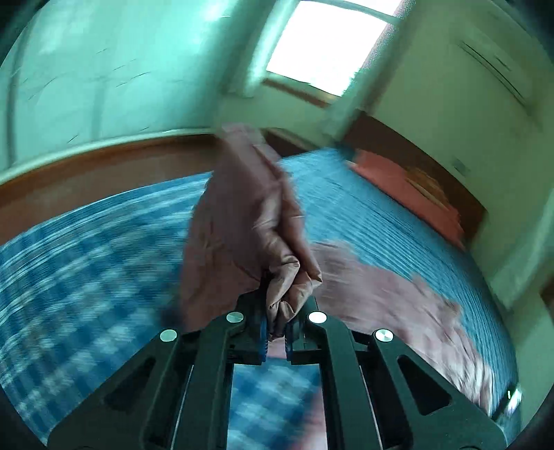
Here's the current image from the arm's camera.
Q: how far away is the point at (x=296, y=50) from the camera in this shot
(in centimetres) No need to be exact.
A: 155 centimetres.
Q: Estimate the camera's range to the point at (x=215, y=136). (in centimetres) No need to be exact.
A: 212 centimetres.
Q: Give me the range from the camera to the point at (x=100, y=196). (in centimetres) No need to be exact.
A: 93 centimetres.
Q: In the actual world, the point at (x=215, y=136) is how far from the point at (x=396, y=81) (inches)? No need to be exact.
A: 74 inches.
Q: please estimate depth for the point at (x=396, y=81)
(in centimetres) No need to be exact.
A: 124 centimetres.
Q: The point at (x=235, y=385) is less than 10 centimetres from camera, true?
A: No.
